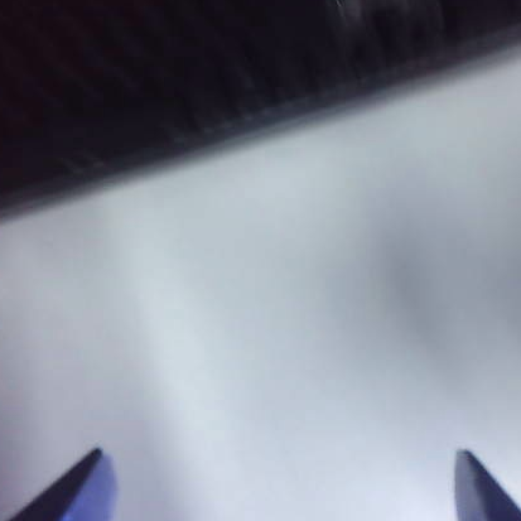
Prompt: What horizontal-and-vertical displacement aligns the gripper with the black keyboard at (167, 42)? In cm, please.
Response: left 8.3 centimetres; up 1.8 centimetres

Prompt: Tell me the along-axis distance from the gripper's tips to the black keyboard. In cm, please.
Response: approx. 25.1 centimetres

